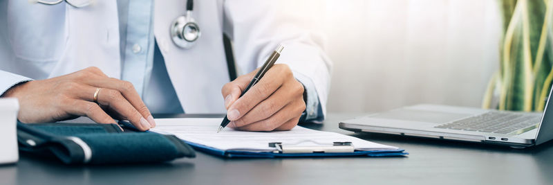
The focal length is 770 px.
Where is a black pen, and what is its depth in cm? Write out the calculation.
Location: (257, 78)
Endpoints: (217, 132), (281, 45)
Size in pixels = sqrt((281 - 217)^2 + (132 - 45)^2) = 108 px
True size: about 13.2 cm
Distance = focal length * true size / size in pixels = 770 * 13.2 / 108 = 94.1 cm
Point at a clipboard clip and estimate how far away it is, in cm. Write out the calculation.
Location: (312, 147)
Endpoints: (269, 146), (354, 147)
Size in pixels = sqrt((354 - 269)^2 + (147 - 146)^2) = 85 px
True size: about 8.4 cm
Distance = focal length * true size / size in pixels = 770 * 8.4 / 85 = 76.1 cm
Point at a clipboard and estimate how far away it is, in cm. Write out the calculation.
Location: (271, 141)
Endpoints: (151, 130), (408, 153)
Size in pixels = sqrt((408 - 151)^2 + (153 - 130)^2) = 258 px
True size: about 26.4 cm
Distance = focal length * true size / size in pixels = 770 * 26.4 / 258 = 78.8 cm
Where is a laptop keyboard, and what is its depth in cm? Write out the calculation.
Location: (495, 122)
Endpoints: (434, 127), (539, 120)
Size in pixels = sqrt((539 - 434)^2 + (127 - 120)^2) = 105 px
True size: about 13.8 cm
Distance = focal length * true size / size in pixels = 770 * 13.8 / 105 = 101.2 cm
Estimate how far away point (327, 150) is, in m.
0.763
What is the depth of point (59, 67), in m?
1.241
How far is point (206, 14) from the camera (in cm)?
144.1
